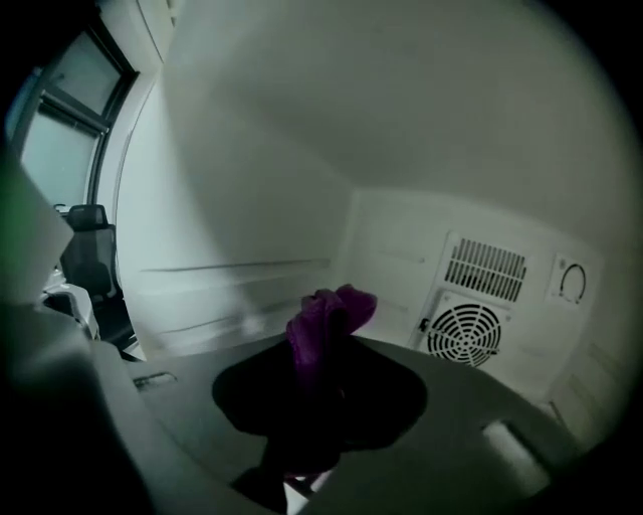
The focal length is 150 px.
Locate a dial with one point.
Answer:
(573, 283)

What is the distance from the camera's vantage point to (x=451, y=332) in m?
0.111

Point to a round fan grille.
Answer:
(464, 334)

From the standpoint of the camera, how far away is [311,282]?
0.549 feet

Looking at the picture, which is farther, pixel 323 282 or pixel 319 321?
pixel 323 282

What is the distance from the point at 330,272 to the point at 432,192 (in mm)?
141

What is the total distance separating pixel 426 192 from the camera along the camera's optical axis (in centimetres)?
12.0

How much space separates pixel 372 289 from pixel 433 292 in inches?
2.56

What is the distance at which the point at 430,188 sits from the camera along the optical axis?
112 mm

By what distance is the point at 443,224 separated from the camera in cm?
11.8

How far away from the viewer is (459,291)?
4.38 inches

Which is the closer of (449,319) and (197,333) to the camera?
(197,333)

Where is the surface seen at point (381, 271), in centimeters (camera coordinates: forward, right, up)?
(16.1, 6.4, -1.4)

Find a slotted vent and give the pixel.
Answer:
(488,266)

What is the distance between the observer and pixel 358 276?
0.585 feet

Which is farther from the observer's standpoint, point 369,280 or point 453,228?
point 369,280

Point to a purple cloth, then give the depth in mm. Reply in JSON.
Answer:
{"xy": [326, 319], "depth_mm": 84}

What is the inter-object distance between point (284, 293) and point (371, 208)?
5.04 inches

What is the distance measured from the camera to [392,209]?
0.480ft

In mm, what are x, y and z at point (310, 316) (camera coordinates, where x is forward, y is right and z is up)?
(86, -7, -34)

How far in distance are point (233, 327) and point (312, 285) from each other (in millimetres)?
92
